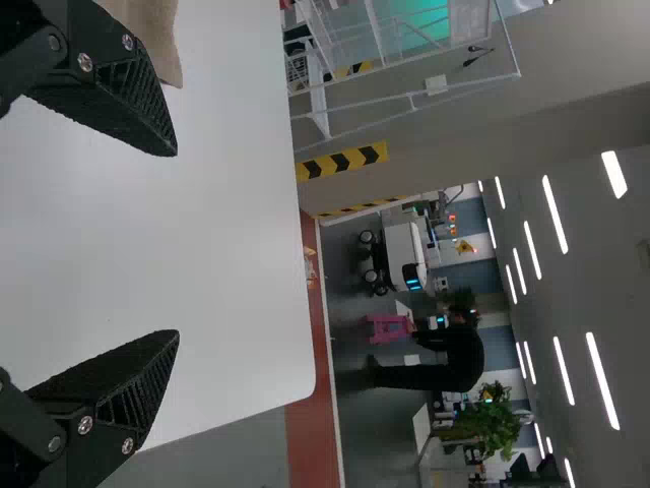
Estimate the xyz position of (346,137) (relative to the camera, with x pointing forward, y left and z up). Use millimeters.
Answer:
(2573, -111, 669)

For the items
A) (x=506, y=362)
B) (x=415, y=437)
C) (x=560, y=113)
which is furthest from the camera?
(x=506, y=362)

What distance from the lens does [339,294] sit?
148.50 inches

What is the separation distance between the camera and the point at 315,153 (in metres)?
2.629

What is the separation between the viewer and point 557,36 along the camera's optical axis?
88.76 inches

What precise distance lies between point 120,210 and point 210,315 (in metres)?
0.146

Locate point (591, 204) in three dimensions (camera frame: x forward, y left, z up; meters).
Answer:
(4.581, -3.025, 0.426)

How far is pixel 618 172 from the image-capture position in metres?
3.677

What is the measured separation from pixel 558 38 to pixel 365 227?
337.6 centimetres

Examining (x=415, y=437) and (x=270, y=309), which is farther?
(x=415, y=437)

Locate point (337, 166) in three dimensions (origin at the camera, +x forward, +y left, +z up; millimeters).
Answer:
(2575, -52, 485)

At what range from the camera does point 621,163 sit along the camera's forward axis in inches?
144.75

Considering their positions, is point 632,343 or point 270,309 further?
point 632,343

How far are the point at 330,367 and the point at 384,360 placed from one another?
2081mm

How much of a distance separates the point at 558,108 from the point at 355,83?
1.210m

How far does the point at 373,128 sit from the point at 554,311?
641.6cm

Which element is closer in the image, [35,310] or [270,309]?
[35,310]

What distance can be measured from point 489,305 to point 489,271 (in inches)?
41.71

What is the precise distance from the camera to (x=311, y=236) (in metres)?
3.300

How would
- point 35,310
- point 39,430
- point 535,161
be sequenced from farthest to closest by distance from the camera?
point 535,161, point 35,310, point 39,430

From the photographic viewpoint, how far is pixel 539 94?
221.3 centimetres

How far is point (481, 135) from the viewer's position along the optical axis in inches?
93.74

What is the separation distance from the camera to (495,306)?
455.90 inches
